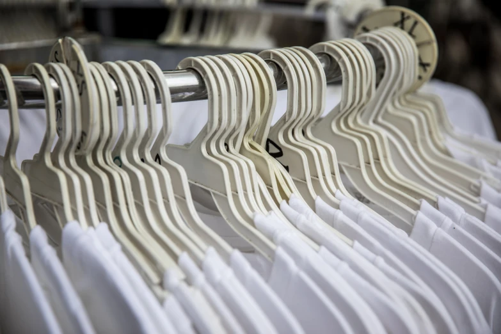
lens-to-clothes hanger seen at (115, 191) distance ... 19.6 in
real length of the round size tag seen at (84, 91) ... 3.5 in
